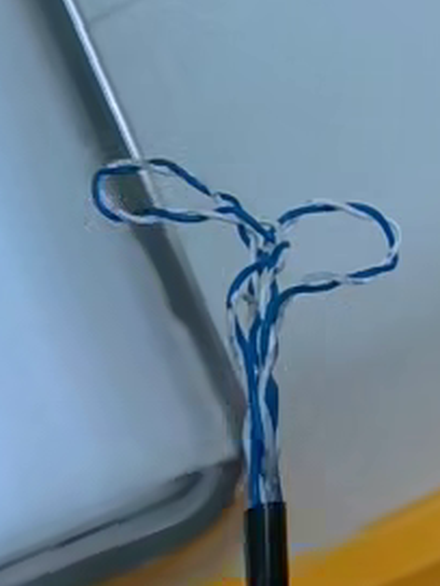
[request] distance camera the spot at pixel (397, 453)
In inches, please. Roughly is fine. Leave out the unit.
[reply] 11
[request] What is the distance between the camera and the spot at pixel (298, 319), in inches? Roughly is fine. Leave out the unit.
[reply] 12
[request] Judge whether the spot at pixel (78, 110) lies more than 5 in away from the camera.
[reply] Yes.
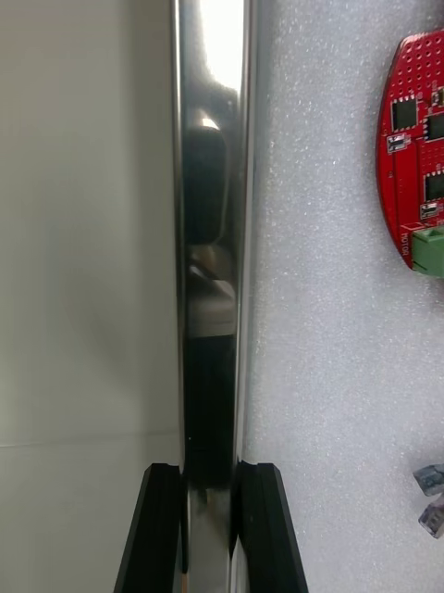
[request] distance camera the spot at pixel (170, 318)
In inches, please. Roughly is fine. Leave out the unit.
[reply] 4
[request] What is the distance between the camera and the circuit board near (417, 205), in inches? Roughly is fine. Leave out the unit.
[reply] 4
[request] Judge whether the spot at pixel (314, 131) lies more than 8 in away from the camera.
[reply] No.
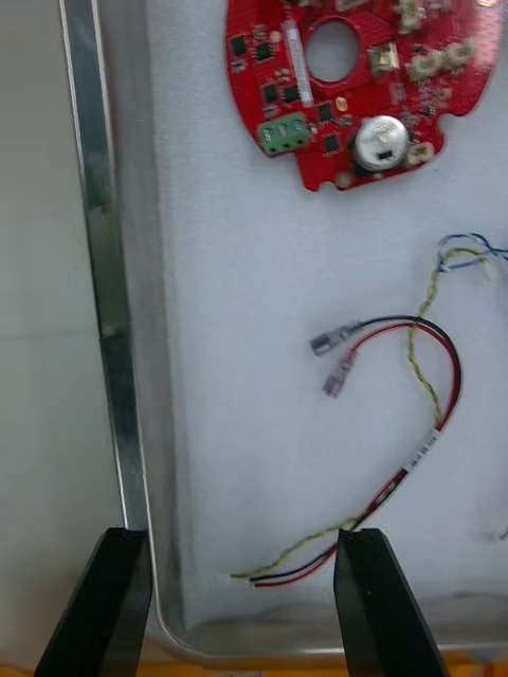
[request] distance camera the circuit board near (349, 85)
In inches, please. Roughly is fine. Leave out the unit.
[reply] 6
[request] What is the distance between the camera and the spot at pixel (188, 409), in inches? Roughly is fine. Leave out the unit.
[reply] 7
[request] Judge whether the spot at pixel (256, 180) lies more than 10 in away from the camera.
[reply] No.
